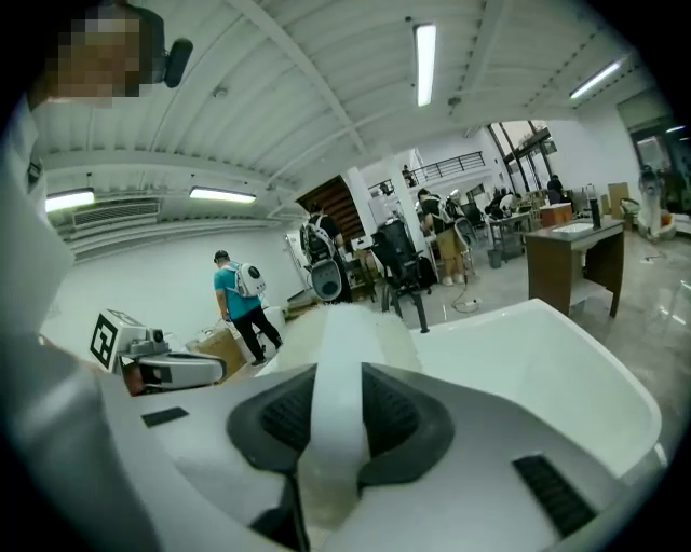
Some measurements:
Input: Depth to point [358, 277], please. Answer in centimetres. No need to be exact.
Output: 321 cm
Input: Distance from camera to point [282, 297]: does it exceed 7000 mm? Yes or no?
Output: no
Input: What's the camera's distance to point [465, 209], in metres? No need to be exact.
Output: 3.31 m
